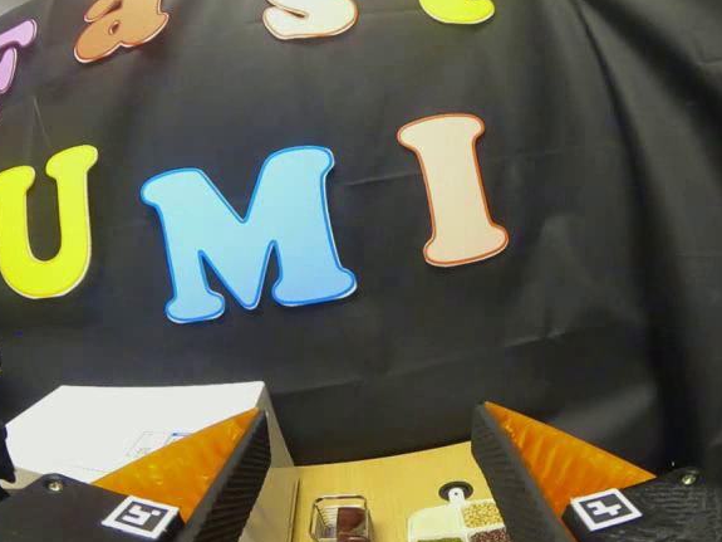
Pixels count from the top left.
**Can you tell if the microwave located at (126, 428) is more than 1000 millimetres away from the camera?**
no

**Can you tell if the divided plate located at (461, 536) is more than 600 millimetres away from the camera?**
no

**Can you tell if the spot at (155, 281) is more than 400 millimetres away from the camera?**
yes

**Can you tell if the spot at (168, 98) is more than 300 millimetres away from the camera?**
yes

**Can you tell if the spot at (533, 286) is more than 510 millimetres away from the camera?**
yes

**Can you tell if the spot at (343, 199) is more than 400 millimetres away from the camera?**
yes

